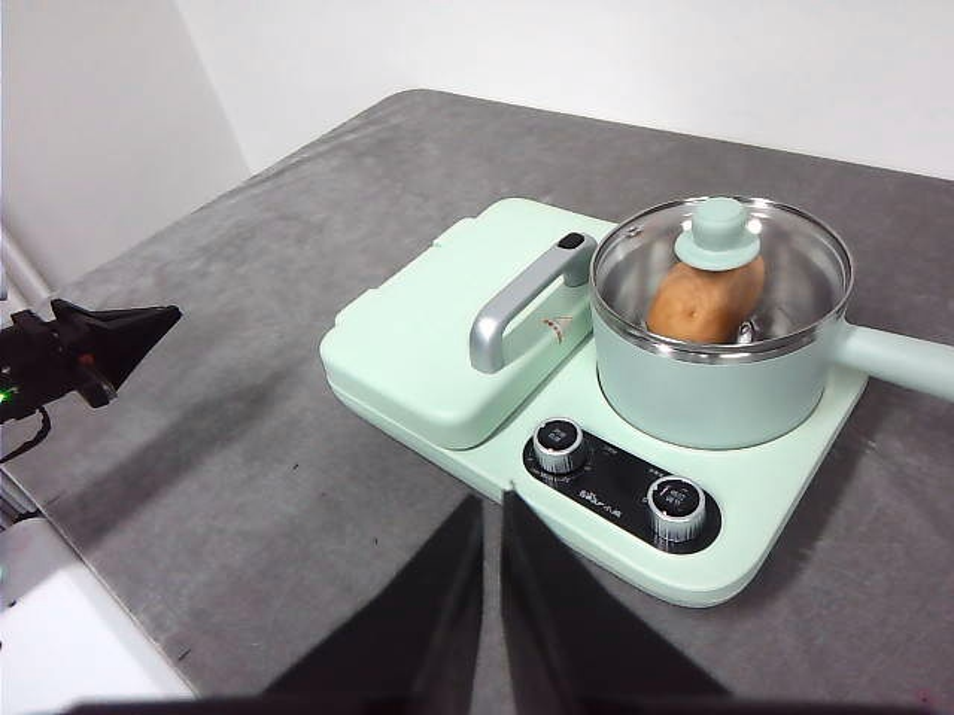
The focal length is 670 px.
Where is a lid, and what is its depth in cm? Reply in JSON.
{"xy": [395, 350], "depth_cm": 50.4}
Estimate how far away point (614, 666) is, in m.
0.070
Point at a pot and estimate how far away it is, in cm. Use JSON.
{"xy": [707, 395], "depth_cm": 39.8}
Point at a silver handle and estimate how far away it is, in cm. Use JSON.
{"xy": [568, 256], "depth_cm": 48.9}
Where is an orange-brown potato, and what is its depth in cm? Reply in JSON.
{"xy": [701, 306], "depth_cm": 42.1}
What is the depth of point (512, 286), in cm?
47.6
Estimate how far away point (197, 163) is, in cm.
158.7
